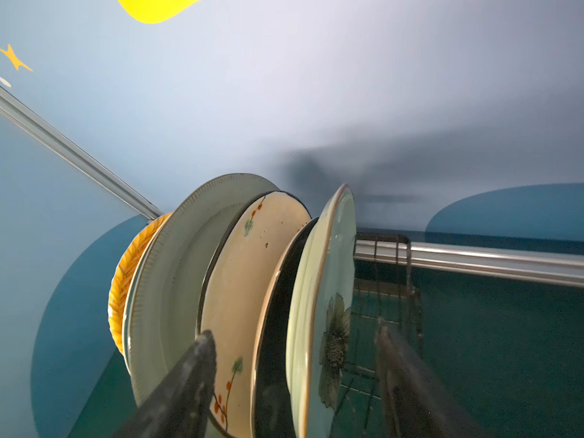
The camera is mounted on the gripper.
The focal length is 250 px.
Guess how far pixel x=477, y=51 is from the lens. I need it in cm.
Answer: About 20.6 cm.
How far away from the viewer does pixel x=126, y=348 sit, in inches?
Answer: Looks like 6.2 in.
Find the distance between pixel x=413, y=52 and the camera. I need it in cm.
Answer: Depth: 21.9 cm.
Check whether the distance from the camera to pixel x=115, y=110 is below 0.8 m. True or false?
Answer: true
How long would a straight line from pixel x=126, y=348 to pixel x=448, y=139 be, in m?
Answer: Around 0.349 m.
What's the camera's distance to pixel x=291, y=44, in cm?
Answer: 24.1 cm or so.
